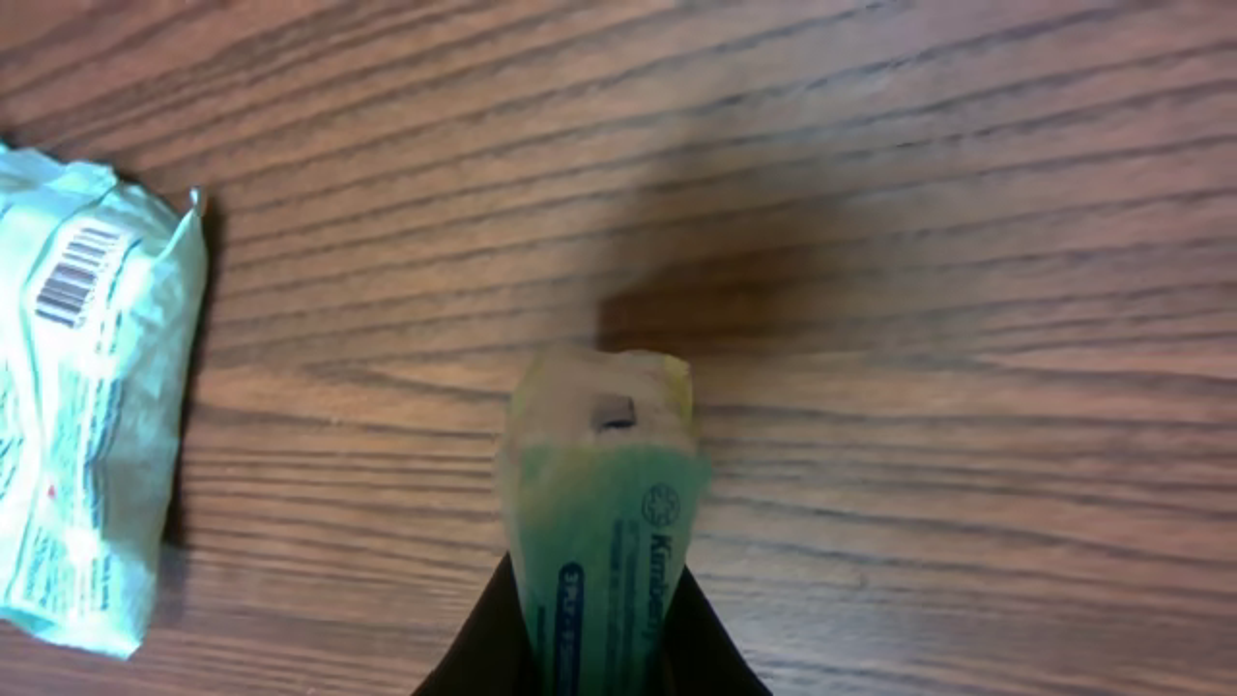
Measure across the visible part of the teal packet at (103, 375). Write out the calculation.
Actual span ≈ 12.8 cm
Endpoints: (103, 167), (103, 652)
Apparent span = 652 − 167 = 485 px
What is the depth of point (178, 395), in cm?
16.5
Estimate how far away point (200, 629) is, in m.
0.187
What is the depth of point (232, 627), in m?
0.184
